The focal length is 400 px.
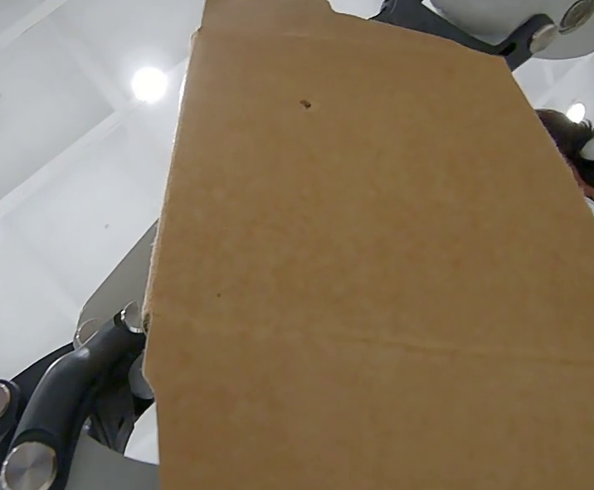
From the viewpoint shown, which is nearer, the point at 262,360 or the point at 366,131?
the point at 262,360

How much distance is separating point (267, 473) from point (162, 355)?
18 mm

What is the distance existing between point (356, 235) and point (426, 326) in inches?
0.63

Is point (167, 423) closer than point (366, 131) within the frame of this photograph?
Yes

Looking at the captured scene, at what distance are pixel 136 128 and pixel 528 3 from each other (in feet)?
12.177

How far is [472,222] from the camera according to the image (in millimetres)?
72

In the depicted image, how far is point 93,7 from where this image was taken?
9.277ft

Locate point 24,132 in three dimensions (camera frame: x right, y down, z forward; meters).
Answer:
(-2.374, -0.962, 2.967)

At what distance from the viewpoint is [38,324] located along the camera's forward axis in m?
3.633

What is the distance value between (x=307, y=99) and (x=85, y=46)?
3712 mm

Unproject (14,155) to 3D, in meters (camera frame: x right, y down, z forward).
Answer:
(-2.491, -0.764, 3.003)

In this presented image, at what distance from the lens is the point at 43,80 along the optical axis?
2.877 metres

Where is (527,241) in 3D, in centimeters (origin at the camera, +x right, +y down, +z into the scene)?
(3.6, -0.1, 7.2)

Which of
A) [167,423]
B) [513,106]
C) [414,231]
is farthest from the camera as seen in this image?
[513,106]

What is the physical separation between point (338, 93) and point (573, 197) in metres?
0.046

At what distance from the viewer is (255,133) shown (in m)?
0.075

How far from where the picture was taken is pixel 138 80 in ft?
10.422

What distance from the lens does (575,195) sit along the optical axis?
7.9 cm

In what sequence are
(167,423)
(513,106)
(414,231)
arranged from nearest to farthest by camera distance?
(167,423) < (414,231) < (513,106)

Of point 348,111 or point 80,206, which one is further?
point 80,206

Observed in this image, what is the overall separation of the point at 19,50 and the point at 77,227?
1654mm

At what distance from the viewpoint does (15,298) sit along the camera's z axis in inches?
135.46

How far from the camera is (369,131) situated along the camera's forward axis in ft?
0.264
